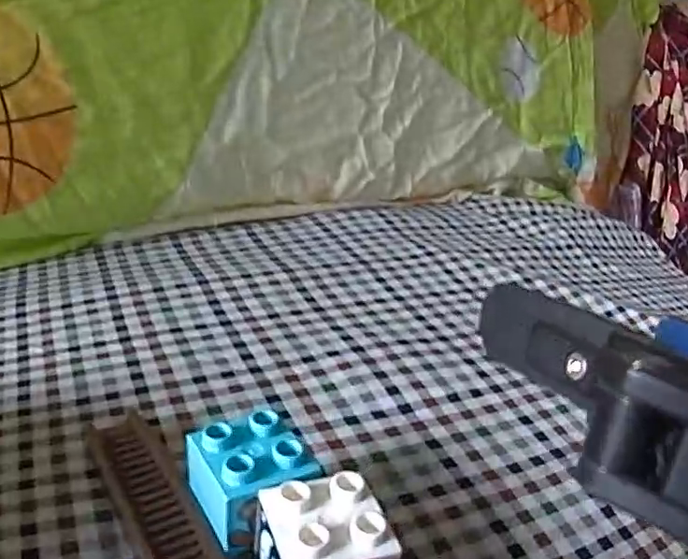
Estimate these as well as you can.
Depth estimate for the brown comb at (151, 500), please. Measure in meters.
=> 0.168
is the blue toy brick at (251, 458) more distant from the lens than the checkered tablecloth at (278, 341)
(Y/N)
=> N
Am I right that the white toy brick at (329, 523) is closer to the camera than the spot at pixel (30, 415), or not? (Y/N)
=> Y
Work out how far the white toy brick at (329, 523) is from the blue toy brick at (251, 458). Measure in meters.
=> 0.030
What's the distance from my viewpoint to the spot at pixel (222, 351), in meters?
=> 0.280
